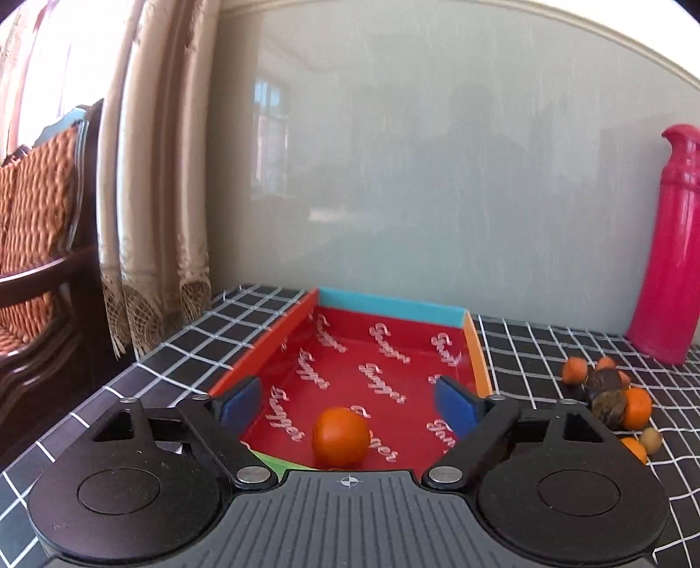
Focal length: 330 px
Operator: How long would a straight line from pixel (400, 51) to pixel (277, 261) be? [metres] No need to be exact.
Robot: ~0.42m
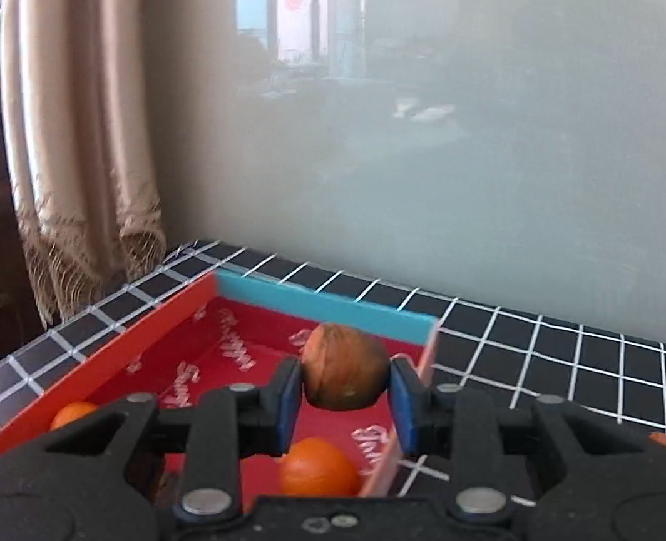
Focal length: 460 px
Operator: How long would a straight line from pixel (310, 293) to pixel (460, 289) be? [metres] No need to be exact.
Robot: ~0.20m
